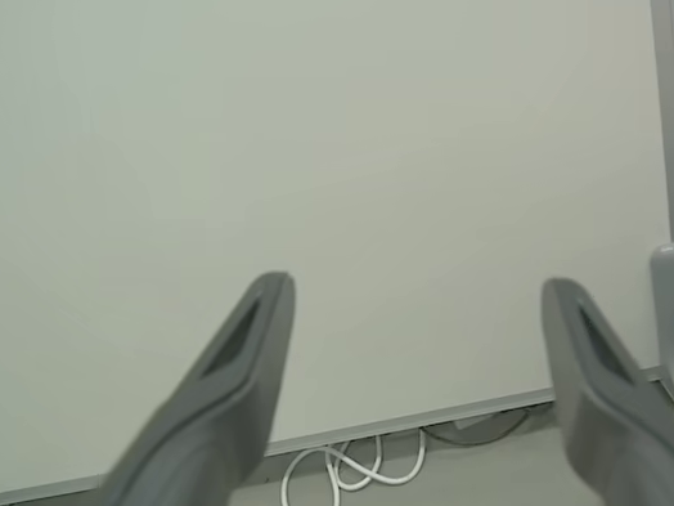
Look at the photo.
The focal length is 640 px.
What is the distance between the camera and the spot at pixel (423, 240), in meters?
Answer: Estimated at 0.691 m.
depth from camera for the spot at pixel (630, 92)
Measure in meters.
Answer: Somewhere near 0.602 m.
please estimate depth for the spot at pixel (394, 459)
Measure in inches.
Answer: The depth is 33.1 in.
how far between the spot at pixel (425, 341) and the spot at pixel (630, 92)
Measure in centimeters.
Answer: Around 35.9 cm, point to point.
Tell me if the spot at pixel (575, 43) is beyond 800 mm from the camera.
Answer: No
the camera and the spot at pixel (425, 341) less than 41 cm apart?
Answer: No
